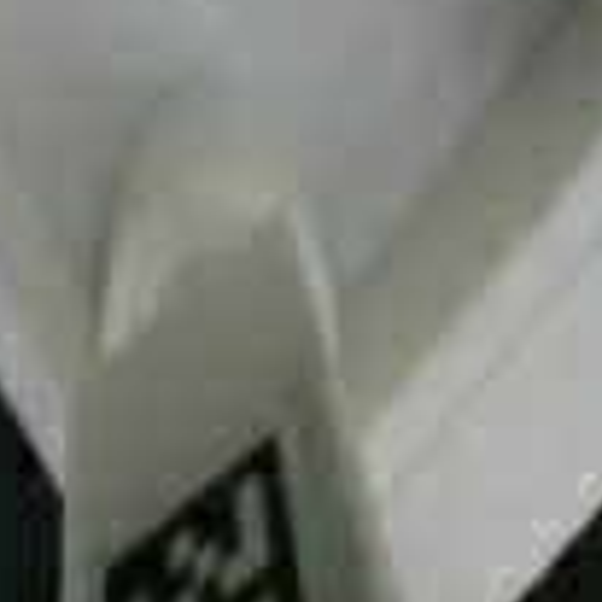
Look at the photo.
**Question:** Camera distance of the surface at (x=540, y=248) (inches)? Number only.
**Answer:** 5.3

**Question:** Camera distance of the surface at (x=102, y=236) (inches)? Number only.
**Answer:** 5.9

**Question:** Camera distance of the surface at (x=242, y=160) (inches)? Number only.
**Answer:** 5.1

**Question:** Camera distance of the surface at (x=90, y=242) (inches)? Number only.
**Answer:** 5.9

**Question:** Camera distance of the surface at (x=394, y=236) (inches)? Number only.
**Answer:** 6.2

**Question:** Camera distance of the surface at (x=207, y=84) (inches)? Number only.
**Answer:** 5.8

